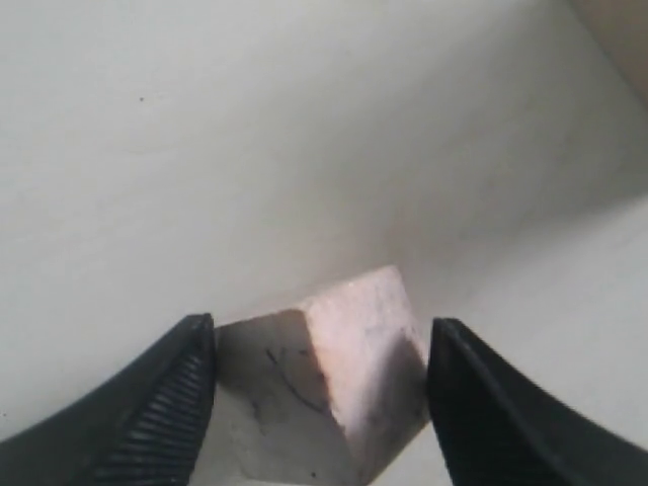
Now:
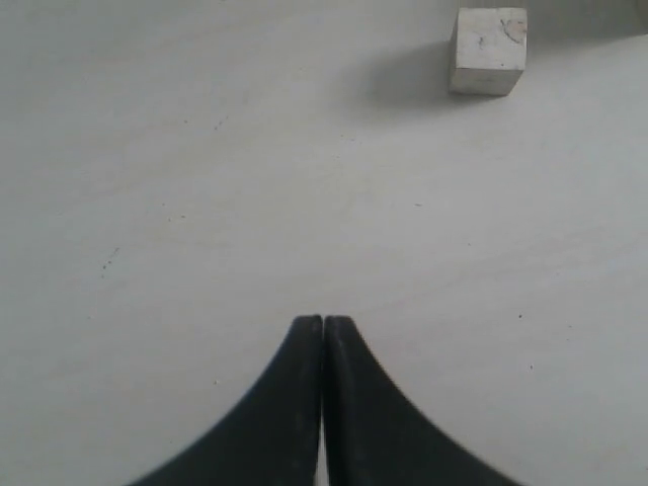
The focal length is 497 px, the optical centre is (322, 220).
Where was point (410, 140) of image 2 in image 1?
out of view
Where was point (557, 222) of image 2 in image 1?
out of view
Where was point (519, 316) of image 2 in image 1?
out of view
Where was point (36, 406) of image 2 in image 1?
out of view
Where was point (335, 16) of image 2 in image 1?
[38, 279]
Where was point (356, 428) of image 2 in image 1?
on the gripper
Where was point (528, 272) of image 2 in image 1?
out of view
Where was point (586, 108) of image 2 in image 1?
[606, 369]
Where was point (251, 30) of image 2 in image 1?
out of view
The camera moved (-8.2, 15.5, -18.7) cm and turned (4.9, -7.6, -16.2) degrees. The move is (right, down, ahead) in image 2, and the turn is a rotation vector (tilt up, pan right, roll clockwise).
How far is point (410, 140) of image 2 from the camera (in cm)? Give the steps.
In image 1: out of view, so can't triangulate
Estimated depth ≈ 33.5 cm
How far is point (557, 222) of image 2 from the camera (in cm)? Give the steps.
In image 1: out of view, so can't triangulate
Estimated depth ≈ 31.4 cm
